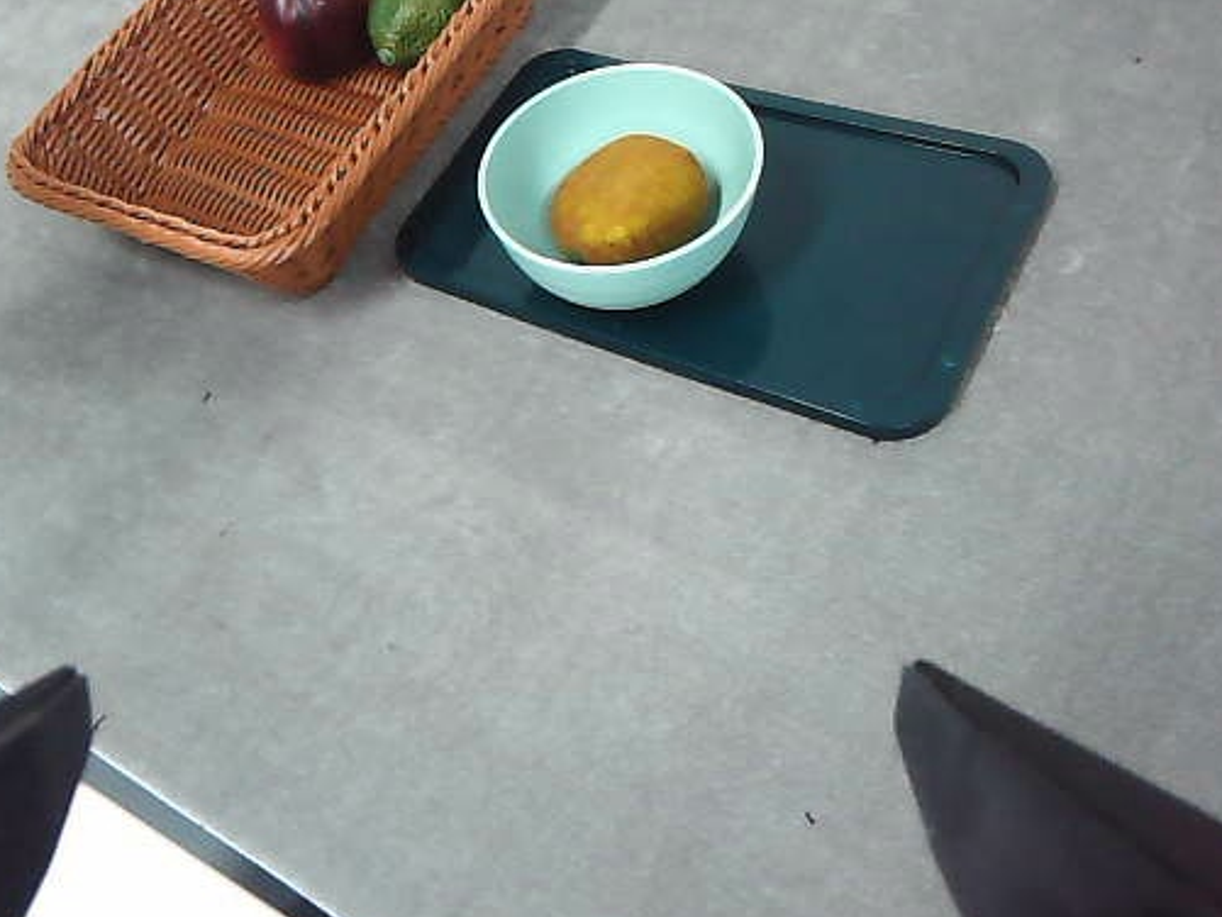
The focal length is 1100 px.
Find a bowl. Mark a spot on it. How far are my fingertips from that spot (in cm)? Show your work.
Where the fingertips would meet: pixel (501, 699), depth ≈ 12.3 cm
Bowl: pixel (686, 108), depth ≈ 48.6 cm
Forward = object depth - fingertip depth = 48.6 - 12.3 = 36.3 cm
Right of the fingertips ≈ 8.4 cm
Down from the fingertips ≈ -17.4 cm
Distance = sqrt(forward^2 + right^2 + down^2) = sqrt(36.3^2 + 8.4^2 + (-17.4)^2) = 41.1 cm
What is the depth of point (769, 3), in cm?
58.0
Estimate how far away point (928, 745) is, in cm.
11.4
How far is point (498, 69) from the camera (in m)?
0.60
